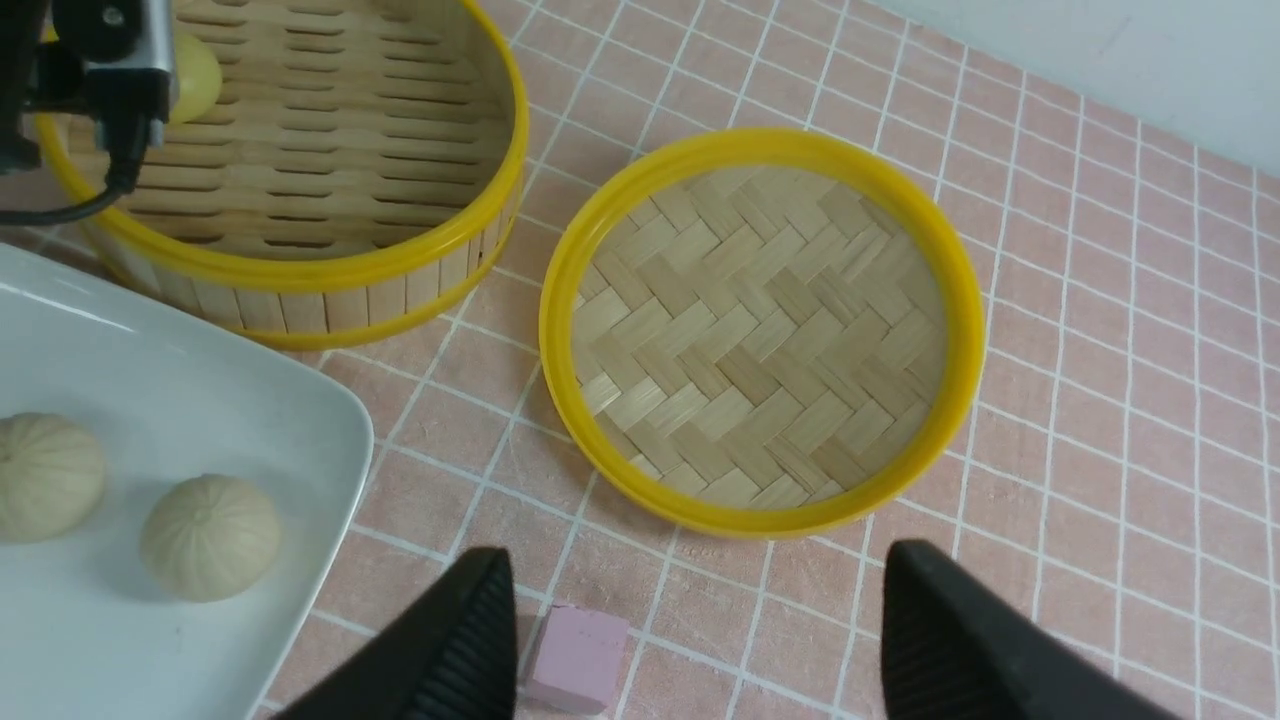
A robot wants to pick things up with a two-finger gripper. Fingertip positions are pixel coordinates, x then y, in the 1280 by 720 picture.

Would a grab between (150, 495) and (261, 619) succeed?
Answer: Yes

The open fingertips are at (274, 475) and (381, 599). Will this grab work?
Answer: No

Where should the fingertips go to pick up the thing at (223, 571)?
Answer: [[127, 596], [299, 502]]

